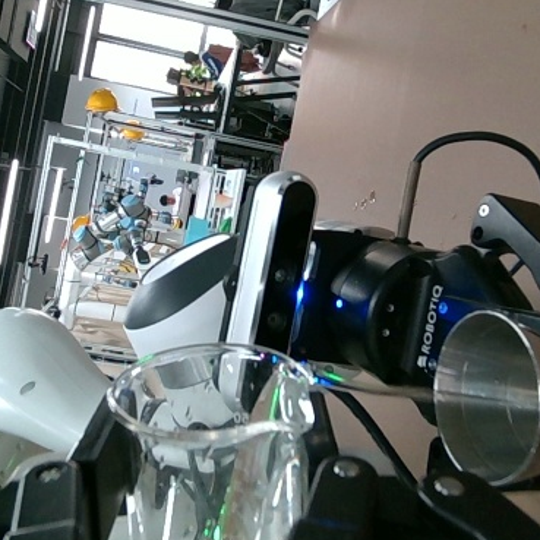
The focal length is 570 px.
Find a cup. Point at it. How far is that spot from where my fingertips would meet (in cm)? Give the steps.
Where the fingertips would meet: pixel (215, 416), depth ~ 16.4 cm
Cup: pixel (217, 416), depth ~ 16.5 cm
Forward = object depth - fingertip depth = 16.5 - 16.4 = 0.1 cm
Right of the fingertips ~ 0.1 cm
Down from the fingertips ~ 0.1 cm
Straight-line distance = sqrt(forward**2 + right**2 + down**2) = sqrt(0.1**2 + 0.1**2 + 0.1**2) = 0.2 cm
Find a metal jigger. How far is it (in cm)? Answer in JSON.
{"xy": [527, 409], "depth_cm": 16.2}
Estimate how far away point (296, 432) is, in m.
0.134
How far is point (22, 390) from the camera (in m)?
0.477
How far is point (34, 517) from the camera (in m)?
0.098
